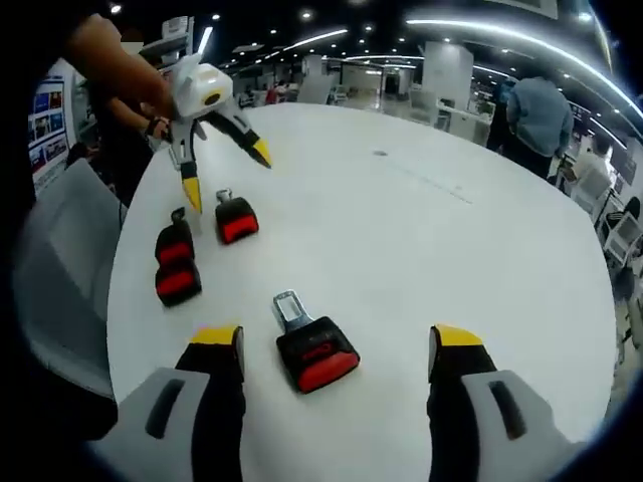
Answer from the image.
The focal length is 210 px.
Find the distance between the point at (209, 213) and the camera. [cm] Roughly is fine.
around 31 centimetres

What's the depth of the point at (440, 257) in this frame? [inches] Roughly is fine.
around 9 inches

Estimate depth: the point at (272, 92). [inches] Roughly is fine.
around 148 inches

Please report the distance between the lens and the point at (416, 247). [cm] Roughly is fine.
around 25 centimetres

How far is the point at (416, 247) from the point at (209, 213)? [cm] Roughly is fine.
around 32 centimetres

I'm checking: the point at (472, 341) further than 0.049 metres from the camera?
yes

